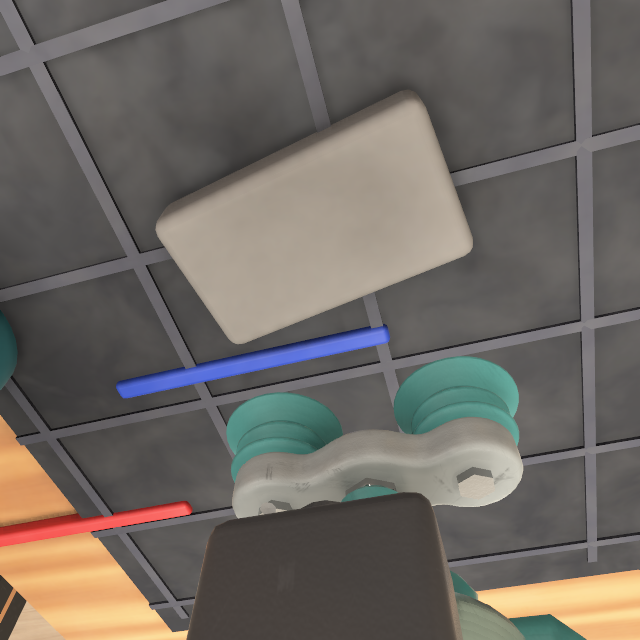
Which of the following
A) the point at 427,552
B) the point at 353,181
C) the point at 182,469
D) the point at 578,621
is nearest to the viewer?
the point at 427,552

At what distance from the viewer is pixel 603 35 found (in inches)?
8.02

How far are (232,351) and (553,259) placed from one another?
0.533 feet

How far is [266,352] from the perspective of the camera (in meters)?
0.283

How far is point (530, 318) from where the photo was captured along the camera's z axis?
0.891 feet

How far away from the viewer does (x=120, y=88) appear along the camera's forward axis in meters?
0.217

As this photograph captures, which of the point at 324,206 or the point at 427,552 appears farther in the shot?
the point at 324,206

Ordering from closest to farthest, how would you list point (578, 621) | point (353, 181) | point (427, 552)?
point (427, 552), point (353, 181), point (578, 621)

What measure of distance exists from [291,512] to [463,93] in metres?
0.191

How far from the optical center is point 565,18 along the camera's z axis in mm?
201

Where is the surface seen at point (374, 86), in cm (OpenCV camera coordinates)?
(2.1, -9.1, 21.5)

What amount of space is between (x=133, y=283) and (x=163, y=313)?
20 mm

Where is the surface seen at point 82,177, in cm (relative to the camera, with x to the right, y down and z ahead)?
(-10.2, -6.1, 23.7)

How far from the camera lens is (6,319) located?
10.93 inches

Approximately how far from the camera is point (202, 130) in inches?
8.86

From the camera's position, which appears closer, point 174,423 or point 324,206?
point 324,206

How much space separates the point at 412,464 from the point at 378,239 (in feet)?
0.399

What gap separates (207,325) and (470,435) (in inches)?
7.09

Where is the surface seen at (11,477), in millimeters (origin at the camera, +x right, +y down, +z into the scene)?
(-197, 101, 353)

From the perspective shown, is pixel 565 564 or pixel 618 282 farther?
pixel 565 564

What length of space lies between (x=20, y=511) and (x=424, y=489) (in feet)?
1.125

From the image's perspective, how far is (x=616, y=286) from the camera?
10.27 inches

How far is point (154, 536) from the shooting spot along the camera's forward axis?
37.2cm
